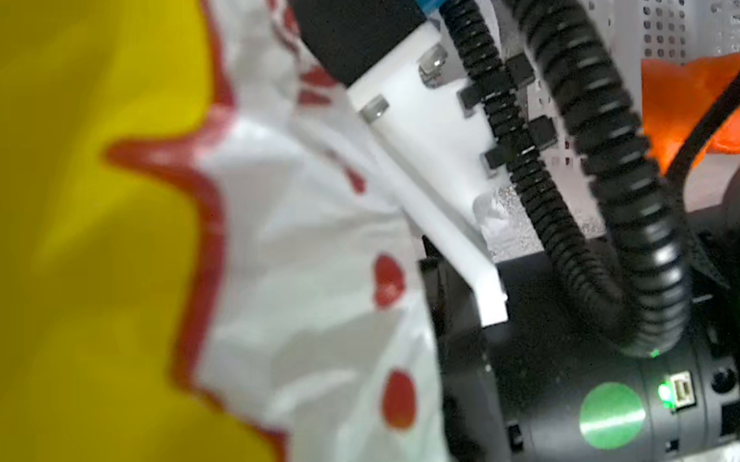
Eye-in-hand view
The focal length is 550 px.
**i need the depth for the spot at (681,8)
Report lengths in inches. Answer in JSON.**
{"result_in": 14.9}

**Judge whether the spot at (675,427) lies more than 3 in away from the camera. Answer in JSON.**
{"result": true}

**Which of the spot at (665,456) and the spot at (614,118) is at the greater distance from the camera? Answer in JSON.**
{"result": "spot at (665,456)"}

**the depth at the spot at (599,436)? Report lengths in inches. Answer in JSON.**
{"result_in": 4.7}

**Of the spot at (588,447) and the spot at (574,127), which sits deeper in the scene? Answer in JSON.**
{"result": "spot at (588,447)"}

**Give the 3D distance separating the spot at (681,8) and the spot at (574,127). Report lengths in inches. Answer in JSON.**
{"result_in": 15.7}

